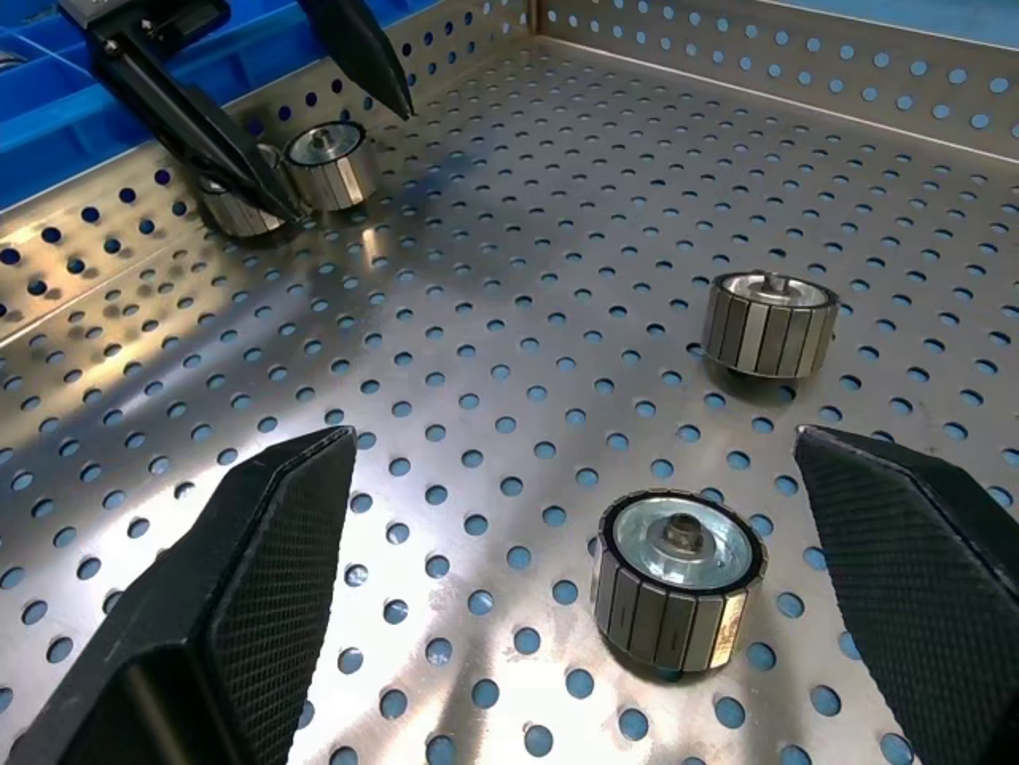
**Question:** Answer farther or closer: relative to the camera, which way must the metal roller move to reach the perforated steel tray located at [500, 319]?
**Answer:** Farther

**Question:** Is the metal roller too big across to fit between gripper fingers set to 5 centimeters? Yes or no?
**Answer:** No

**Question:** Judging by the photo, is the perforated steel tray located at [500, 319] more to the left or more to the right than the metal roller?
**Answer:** Left

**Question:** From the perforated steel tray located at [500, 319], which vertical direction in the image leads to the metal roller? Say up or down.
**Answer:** Down

